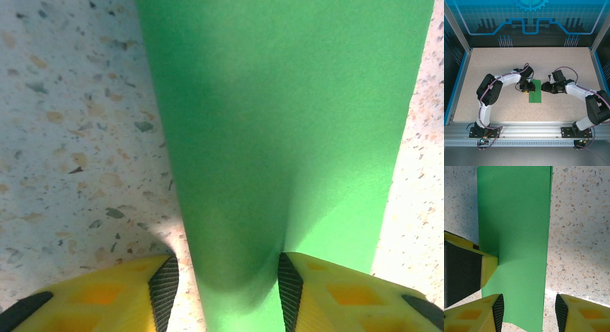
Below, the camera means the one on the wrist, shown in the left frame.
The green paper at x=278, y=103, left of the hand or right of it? right
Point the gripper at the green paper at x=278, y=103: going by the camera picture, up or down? up
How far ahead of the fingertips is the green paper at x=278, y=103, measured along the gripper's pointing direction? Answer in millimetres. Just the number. 9
